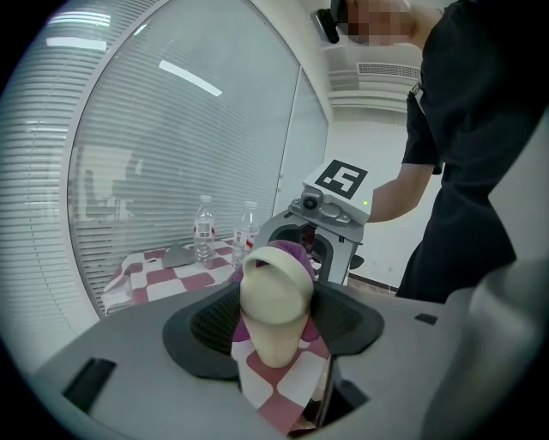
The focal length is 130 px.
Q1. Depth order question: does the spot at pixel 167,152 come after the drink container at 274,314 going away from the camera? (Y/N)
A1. Y

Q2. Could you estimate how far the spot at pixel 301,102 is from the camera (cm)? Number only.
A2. 103

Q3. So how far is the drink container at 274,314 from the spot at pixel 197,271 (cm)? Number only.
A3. 37

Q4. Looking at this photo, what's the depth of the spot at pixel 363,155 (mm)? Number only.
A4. 1630

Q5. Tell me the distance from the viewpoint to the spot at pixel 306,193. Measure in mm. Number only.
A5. 151

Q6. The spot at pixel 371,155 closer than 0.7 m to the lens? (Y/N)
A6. N

